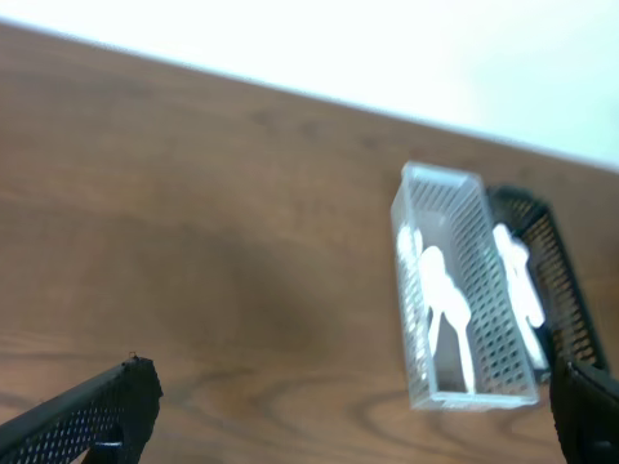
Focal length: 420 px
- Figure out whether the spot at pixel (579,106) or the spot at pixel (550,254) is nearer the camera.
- the spot at pixel (550,254)
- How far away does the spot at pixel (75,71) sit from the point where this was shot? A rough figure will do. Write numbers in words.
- seventy-one centimetres
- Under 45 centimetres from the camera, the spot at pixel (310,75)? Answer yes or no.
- no
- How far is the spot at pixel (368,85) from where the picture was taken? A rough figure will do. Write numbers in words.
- seventy-seven centimetres
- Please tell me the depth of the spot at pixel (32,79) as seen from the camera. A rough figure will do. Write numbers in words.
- sixty-eight centimetres
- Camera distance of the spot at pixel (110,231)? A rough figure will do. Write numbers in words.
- fifty-six centimetres
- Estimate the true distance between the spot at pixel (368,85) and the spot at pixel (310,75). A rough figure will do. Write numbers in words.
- eleven centimetres
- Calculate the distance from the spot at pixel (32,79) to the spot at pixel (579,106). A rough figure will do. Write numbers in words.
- ninety-five centimetres
